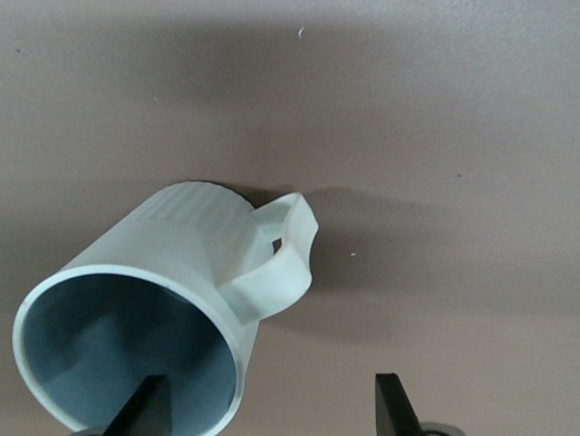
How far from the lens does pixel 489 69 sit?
0.648 ft

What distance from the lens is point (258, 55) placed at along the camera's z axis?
8.17 inches

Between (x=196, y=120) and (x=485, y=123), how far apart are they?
0.13 m

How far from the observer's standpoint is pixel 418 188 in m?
0.22

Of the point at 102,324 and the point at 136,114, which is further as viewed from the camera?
the point at 136,114

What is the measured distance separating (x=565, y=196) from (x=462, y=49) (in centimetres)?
8.6

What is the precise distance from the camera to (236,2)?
20.0 cm

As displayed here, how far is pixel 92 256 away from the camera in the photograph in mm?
156

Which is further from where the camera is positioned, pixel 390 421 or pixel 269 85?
pixel 269 85

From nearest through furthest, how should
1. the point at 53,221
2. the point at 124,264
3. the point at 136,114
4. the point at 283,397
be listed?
the point at 124,264, the point at 136,114, the point at 53,221, the point at 283,397

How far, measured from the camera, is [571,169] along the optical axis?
209mm

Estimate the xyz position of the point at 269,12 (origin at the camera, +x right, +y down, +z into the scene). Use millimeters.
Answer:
(-9, -89, 200)

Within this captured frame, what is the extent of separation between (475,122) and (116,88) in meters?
0.17

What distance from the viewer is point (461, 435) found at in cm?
25.9

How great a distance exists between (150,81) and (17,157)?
8.6cm

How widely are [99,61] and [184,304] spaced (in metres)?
0.12

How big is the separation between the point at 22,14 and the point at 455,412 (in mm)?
310

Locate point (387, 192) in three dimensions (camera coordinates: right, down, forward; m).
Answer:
(0.047, -0.012, 0.225)

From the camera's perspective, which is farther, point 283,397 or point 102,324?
point 283,397

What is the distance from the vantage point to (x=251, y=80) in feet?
0.70

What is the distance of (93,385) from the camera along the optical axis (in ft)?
0.62

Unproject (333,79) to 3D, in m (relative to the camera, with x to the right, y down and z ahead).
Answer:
(0.020, -0.062, 0.207)

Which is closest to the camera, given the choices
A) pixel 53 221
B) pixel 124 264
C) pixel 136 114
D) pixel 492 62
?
pixel 124 264
